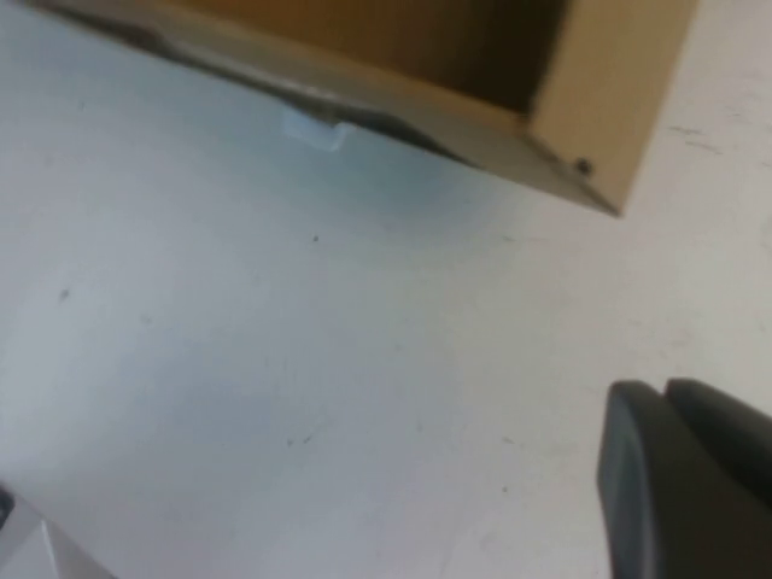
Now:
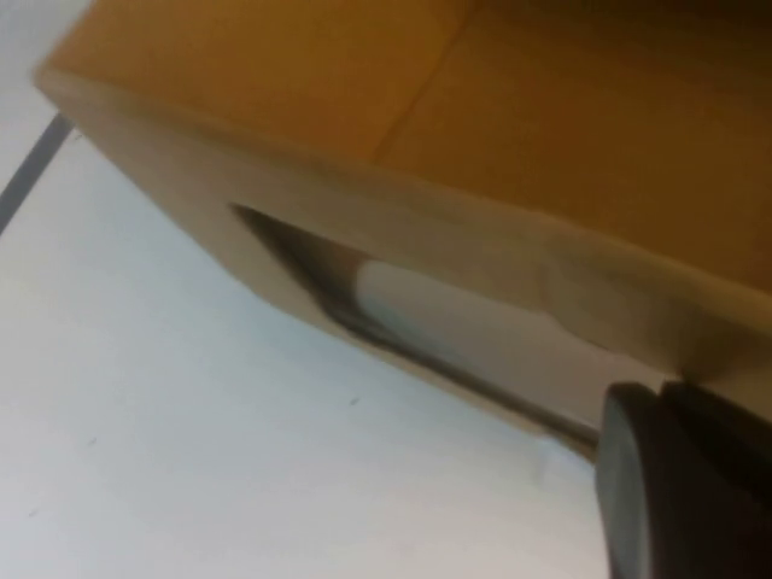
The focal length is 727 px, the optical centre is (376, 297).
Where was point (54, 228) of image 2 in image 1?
out of view
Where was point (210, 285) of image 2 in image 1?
out of view
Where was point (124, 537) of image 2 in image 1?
[102, 160]
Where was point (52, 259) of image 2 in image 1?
out of view
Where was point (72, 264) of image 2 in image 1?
out of view
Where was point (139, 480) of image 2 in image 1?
[106, 119]
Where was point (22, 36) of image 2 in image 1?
out of view
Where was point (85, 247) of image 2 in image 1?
out of view
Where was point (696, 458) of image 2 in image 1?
on the gripper
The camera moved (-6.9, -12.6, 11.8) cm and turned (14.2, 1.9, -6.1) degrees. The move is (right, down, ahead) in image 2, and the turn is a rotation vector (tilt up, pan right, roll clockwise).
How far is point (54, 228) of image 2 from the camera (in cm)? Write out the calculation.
Match in image 1: out of view, so can't triangulate
Depth by eye ≈ 57.6 cm
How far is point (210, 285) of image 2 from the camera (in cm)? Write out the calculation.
Match in image 1: out of view, so can't triangulate
Depth by eye ≈ 50.1 cm
